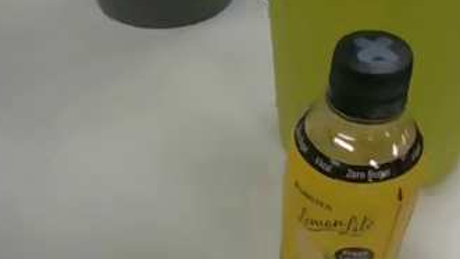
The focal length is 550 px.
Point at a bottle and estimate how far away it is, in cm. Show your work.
Pixel: (352, 178)
Opposite edges: (285, 187), (415, 204)
Size in pixels = √((415 - 285)² + (204 - 187)²) = 131 px
Physical size ≈ 5.7 cm
Depth = focal length · physical size / size in pixels = 550 · 5.7 / 131 = 23.9 cm
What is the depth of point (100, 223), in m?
0.409
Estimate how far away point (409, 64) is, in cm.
19.8
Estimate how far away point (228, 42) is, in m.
0.566
